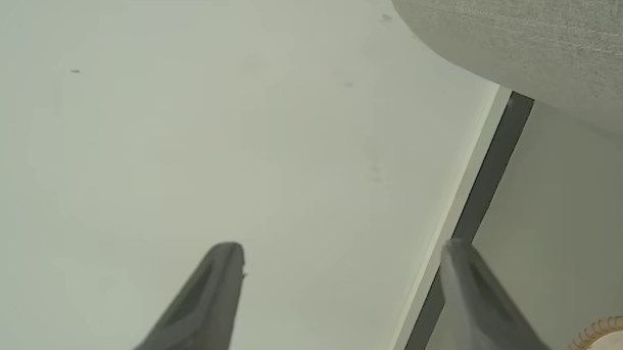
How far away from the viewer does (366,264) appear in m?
0.764

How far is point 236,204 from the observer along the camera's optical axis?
694mm

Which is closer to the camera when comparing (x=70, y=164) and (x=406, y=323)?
(x=70, y=164)

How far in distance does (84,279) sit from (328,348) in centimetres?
38.9

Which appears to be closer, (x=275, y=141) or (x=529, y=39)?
(x=529, y=39)

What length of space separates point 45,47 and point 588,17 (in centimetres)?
56.0

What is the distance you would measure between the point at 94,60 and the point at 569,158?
586mm

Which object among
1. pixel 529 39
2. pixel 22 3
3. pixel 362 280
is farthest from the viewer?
pixel 362 280

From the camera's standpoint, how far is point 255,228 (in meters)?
0.712

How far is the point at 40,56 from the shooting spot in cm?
59.2

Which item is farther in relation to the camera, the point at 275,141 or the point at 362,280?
the point at 362,280

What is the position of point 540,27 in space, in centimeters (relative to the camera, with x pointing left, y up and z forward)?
(-11.5, 7.4, 24.9)

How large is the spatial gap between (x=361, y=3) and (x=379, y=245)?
0.341 metres

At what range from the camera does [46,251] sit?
0.678m

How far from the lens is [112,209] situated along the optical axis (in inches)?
26.41

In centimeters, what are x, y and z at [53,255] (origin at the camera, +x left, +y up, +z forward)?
(34.0, -10.8, 68.1)

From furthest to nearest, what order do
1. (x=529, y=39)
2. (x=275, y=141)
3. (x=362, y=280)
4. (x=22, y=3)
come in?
(x=362, y=280)
(x=275, y=141)
(x=22, y=3)
(x=529, y=39)

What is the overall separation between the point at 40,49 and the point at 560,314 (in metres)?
0.684

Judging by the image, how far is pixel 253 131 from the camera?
25.95 inches

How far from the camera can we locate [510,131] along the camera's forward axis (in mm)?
702

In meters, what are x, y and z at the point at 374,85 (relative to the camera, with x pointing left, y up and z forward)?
(-0.083, 0.115, 0.659)

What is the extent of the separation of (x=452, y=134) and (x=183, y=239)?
404mm

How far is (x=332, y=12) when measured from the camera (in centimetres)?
61.9
